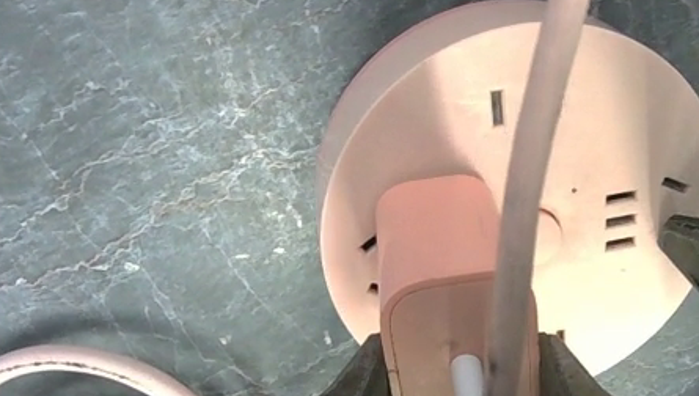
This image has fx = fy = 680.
Query: What distance separates the surface at (547,236) from the camera? Reply in plain English.
Result: Approximately 0.16 m.
Query: depth check: the surface at (393,274) vs the surface at (47,38), which is farther
Reply in plain English.
Result: The more distant is the surface at (47,38).
Query: From this vantage point, how far off is the surface at (351,271)? Reply in plain English.
Result: The camera is 0.16 m from the surface at (351,271).
